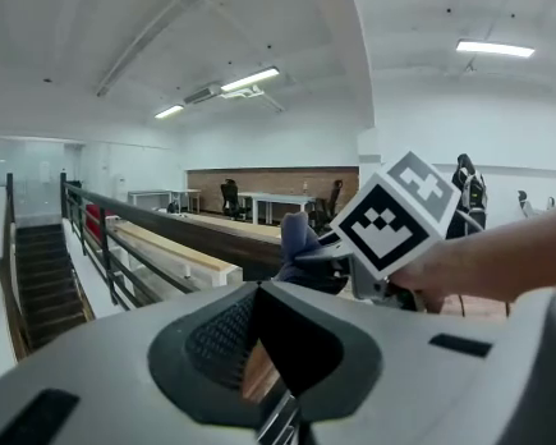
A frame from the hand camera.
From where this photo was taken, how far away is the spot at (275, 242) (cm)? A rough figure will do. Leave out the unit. 45
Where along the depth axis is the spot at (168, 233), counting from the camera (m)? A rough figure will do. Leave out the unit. 0.62
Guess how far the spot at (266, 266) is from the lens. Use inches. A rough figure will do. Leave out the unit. 18
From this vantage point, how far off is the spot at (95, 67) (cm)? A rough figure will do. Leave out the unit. 228
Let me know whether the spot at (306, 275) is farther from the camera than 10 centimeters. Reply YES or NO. YES.
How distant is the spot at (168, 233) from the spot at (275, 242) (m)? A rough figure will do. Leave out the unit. 0.42
